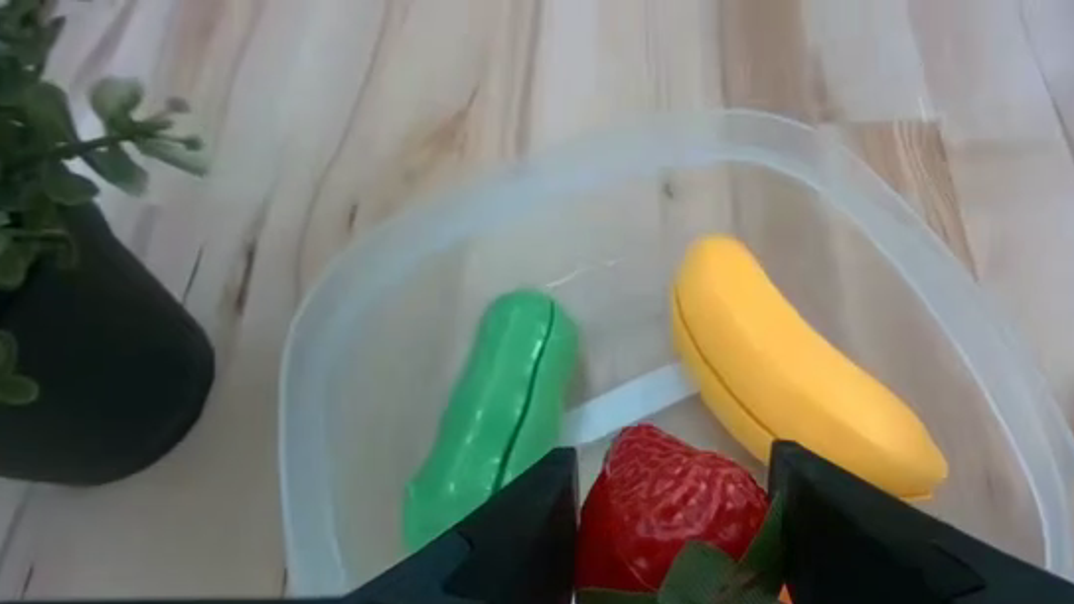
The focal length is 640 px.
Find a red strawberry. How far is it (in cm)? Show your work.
Location: (674, 496)
Endpoints: (640, 590), (700, 450)
Size in pixels = sqrt((700 - 640)^2 + (590 - 450)^2) = 152 px
Physical size: about 2.5 cm
Distance from the camera = focal length * physical size / size in pixels = 640 * 2.5 / 152 = 10.5 cm
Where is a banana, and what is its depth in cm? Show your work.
Location: (784, 387)
Endpoints: (740, 442), (833, 348)
Size in pixels = sqrt((833 - 740)^2 + (442 - 348)^2) = 132 px
Physical size: about 3.5 cm
Distance from the camera = focal length * physical size / size in pixels = 640 * 3.5 / 132 = 17.0 cm
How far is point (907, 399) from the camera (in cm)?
19.8
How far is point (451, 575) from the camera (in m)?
0.063
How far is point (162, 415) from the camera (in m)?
0.198
